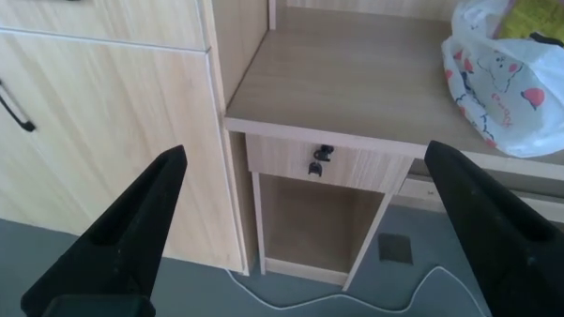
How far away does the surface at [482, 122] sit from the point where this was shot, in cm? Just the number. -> 45.7
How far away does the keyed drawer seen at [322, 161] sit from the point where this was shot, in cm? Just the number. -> 53.7
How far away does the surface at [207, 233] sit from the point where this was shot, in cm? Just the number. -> 77.0
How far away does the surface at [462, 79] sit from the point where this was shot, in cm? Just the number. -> 50.3
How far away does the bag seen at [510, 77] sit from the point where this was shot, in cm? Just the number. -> 41.9
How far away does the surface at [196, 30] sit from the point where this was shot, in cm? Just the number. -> 39.4
